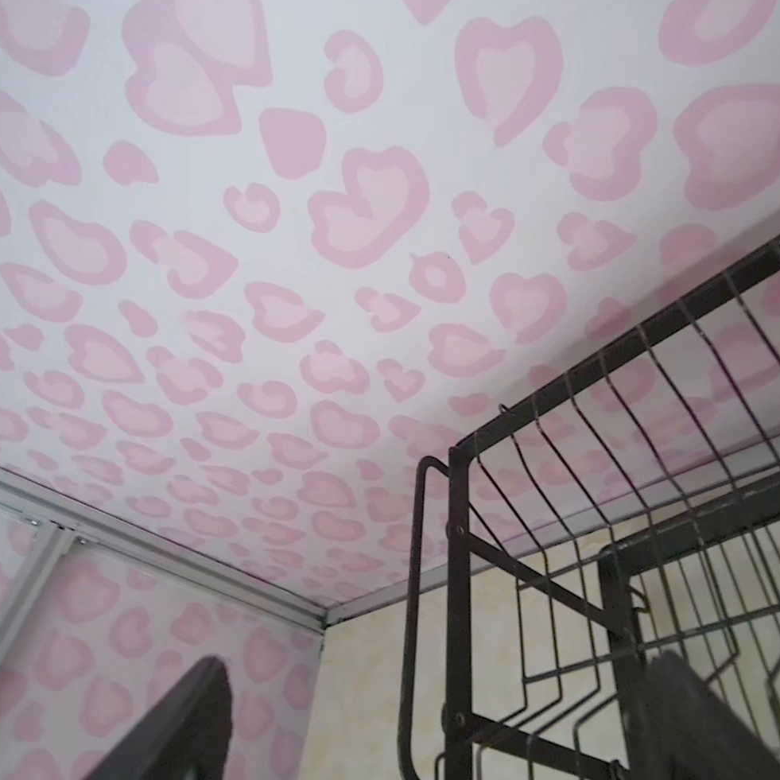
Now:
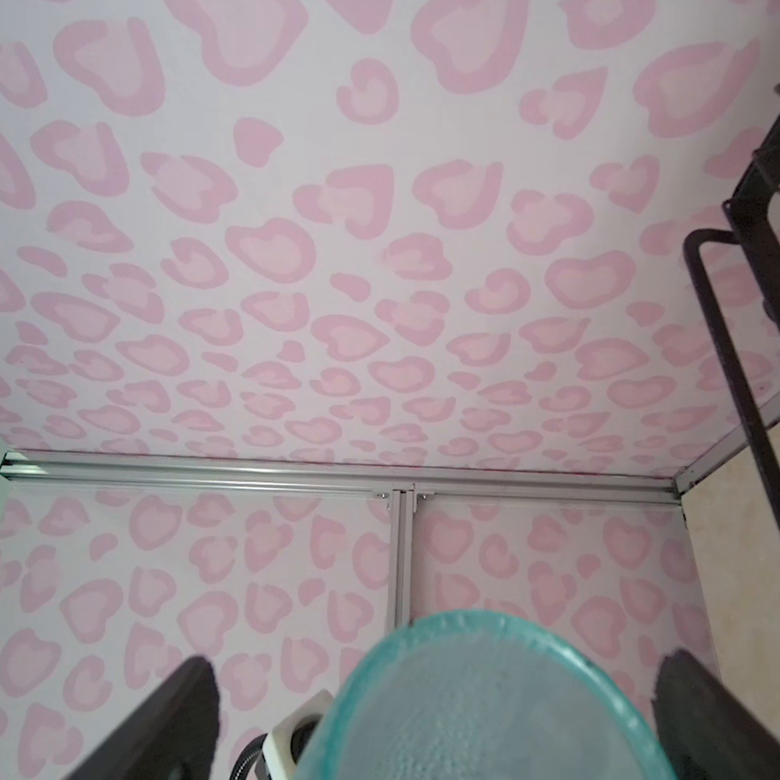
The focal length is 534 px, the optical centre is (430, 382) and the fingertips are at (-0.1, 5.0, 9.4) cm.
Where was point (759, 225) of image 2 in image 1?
[463, 471]
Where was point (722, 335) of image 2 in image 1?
[418, 520]
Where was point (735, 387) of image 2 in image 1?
[413, 560]
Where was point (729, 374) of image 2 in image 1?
[412, 548]
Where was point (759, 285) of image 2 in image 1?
[449, 508]
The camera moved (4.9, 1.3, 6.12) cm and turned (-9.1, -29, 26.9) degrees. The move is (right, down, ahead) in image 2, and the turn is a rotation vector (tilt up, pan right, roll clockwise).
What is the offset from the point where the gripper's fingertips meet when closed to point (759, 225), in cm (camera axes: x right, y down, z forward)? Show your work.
Same point in image 1: (463, 471)
Lens distortion: small, but non-square pixels can throw off triangulation
Depth ≈ 23.4 cm
Right of the camera ≈ 14.5 cm
Down from the camera ≈ -6.5 cm
Offset = (right, down, depth) - fingertips = (14.5, -6.5, 23.4) - (-0.1, 5.0, 9.4) = (14.6, -11.5, 14.0) cm
Between the fingers? no
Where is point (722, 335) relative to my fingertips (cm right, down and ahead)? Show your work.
Same point in image 1: (418, 520)
Lens distortion: small, but non-square pixels can throw off triangulation
Depth ≈ 19.7 cm
Right of the camera = (x - centre x) * depth / focal length = (722 - 430) * 19.7 / 534 = 10.8 cm
Down from the camera = (y - centre y) * depth / focal length = (335 - 382) * 19.7 / 534 = -1.7 cm
Offset = (right, down, depth) - fingertips = (10.8, -1.7, 19.7) - (-0.1, 5.0, 9.4) = (10.9, -6.7, 10.3) cm
Between the fingers? no
